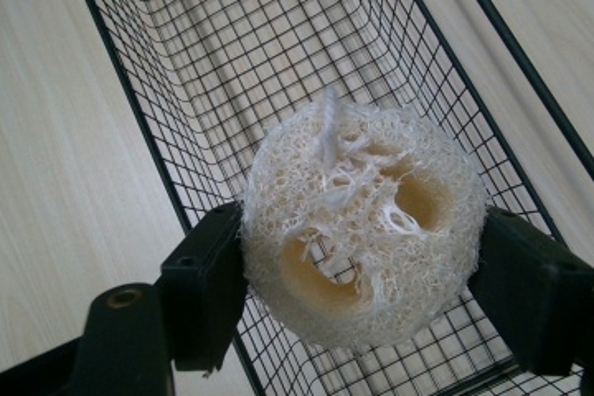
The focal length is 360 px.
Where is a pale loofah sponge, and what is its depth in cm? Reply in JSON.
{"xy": [365, 187], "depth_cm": 7.4}
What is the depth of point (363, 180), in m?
0.074
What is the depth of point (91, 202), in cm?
25.7
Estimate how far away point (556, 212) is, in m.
0.224
